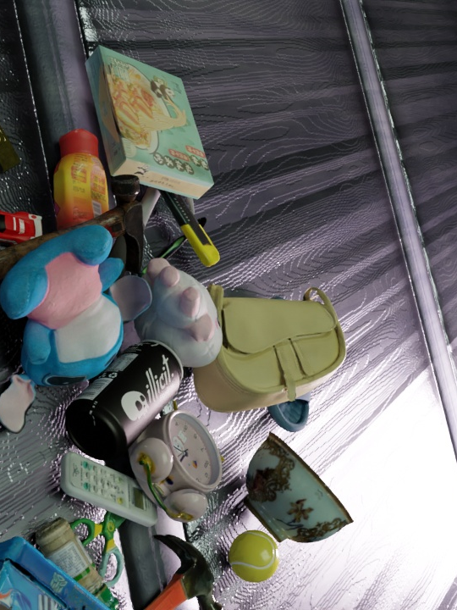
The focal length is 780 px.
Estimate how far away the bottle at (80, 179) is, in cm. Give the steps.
Opposite edges: (73, 129), (84, 221)
Actual span ≈ 11.2 cm
Span in pixels = √((84 − 73)² + (221 − 129)²) = 93 px
Distance = focal length × actual span ÷ span in pixels = 780 × 11.2 ÷ 93 = 93.9 cm
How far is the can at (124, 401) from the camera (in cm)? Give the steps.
Opposite edges: (170, 349), (79, 449)
Actual span ≈ 15.4 cm
Span in pixels = √((170 − 79)² + (449 − 349)²) = 135 px
Distance = focal length × actual span ÷ span in pixels = 780 × 15.4 ÷ 135 = 89.0 cm
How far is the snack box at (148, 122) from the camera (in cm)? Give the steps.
Opposite edges: (98, 46), (202, 196)
Actual span ≈ 24.0 cm
Span in pixels = √((202 − 98)² + (196 − 46)²) = 183 px
Distance = focal length × actual span ÷ span in pixels = 780 × 24.0 ÷ 183 = 102.3 cm
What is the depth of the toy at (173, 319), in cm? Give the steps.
Opposite edges: (182, 271), (182, 366)
Actual span ≈ 11.5 cm
Span in pixels = 366 − 271 = 95 px
Distance = focal length × actual span ÷ span in pixels = 780 × 11.5 ÷ 95 = 94.4 cm
